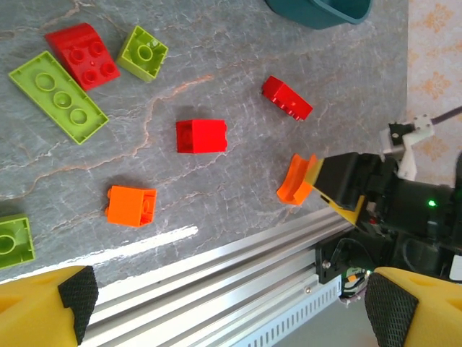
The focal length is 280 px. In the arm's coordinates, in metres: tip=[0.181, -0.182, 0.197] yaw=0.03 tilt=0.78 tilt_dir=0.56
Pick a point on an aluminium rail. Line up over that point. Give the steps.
Aluminium rail: pixel (237, 267)
Where the gripper would land: (88, 203)
Gap right in the picture ≈ 0.167 m
Gap up in the picture ≈ -0.103 m
Picture right, in the arm's axes = (cos(yaw), sin(yaw)) = (cos(0.03), sin(0.03)) = (1.000, 0.030)
Picture up, in the arm's axes = (-sin(yaw), cos(yaw)) = (-0.030, 1.000)
Move = gap right × picture right + gap up × picture up = 0.167 × (1.000, 0.030) + (-0.103) × (-0.030, 1.000) = (0.170, -0.098) m
Goal = tip + move = (0.181, -0.182) + (0.170, -0.098) = (0.351, -0.280) m
Length of the move = √(0.170² + (-0.098)²) = 0.196 m
Already lined up (within 0.02 m)? 0.196 ≥ 0.02, so no
